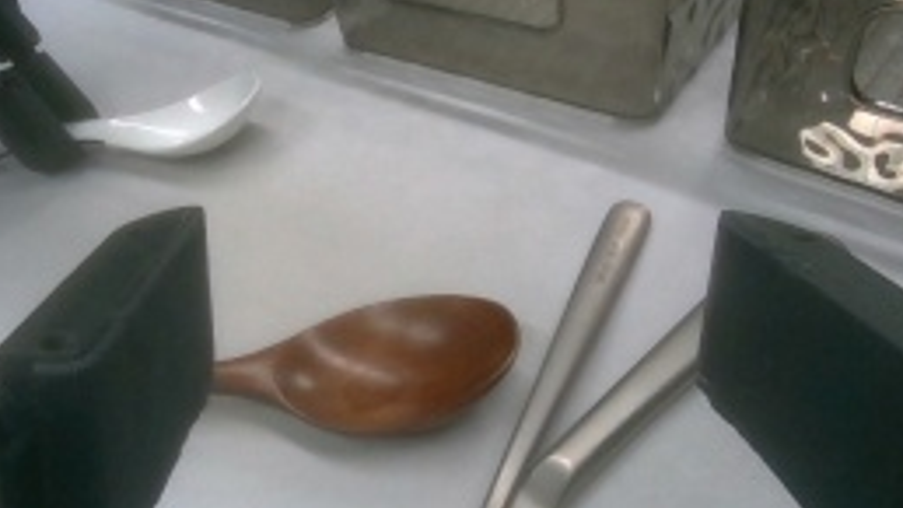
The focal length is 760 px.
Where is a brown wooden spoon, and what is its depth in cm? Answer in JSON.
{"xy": [386, 369], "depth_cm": 19.2}
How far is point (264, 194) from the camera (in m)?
0.281
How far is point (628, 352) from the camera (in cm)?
20.4
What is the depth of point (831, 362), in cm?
7.4
